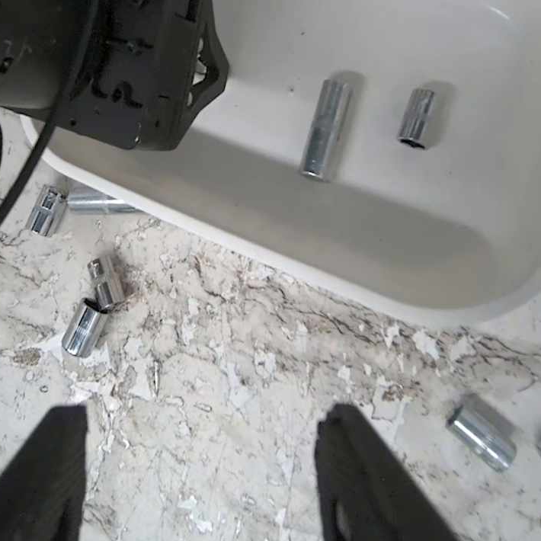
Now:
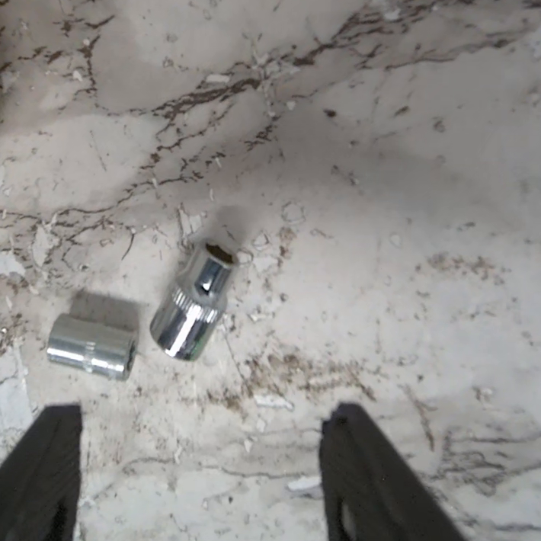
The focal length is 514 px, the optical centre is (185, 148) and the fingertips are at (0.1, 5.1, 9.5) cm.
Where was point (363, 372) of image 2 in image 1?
out of view
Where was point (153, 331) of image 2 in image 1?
out of view
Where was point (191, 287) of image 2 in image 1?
out of view
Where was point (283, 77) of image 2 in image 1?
out of view
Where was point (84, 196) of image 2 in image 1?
[509, 336]
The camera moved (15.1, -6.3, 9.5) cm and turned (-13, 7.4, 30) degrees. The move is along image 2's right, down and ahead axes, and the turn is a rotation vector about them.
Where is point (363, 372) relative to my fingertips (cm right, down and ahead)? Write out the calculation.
Same point in image 1: out of view, so can't triangulate
Estimated depth: about 14.7 cm
Right of the camera: about 5.1 cm
Down from the camera: about 6.0 cm
Offset = (right, down, depth) - fingertips = (5.1, 6.0, 14.7) - (0.1, 5.1, 9.5) = (5.0, 0.9, 5.2) cm
Between the fingers? no
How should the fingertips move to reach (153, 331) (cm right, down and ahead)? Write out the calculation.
Same point in image 1: out of view, so can't triangulate
Estimated depth: about 14.3 cm
Right of the camera: about -0.9 cm
Down from the camera: about 4.7 cm
Offset = (right, down, depth) - fingertips = (-0.9, 4.7, 14.3) - (0.1, 5.1, 9.5) = (-1.0, -0.4, 4.8) cm
Between the fingers? no
